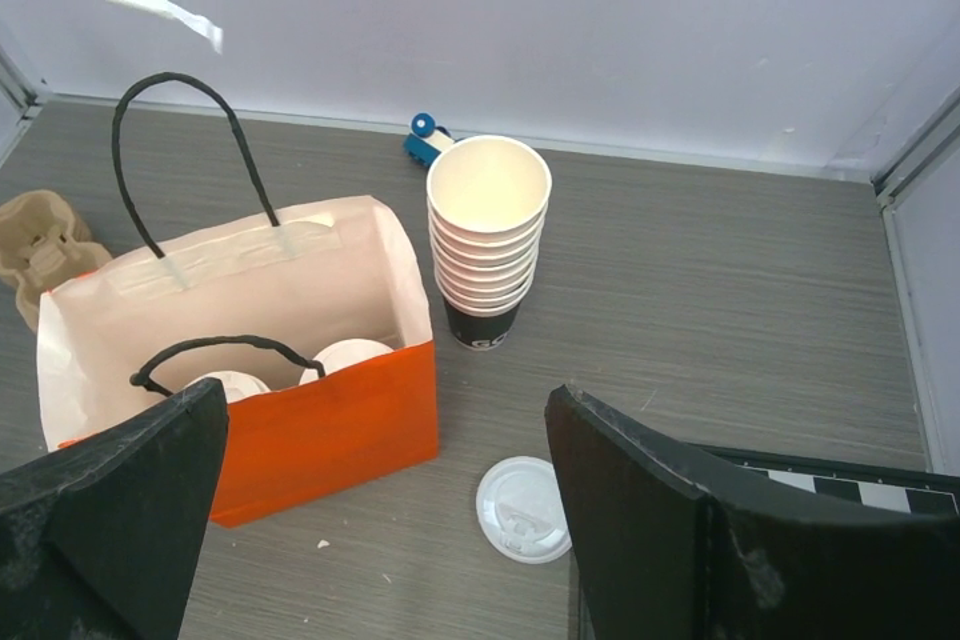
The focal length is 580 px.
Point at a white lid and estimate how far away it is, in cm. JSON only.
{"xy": [519, 510], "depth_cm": 51.4}
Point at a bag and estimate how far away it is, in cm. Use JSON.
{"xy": [299, 274], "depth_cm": 41.7}
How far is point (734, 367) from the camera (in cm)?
56.8
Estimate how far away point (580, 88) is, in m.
0.673
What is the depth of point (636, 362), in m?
0.580
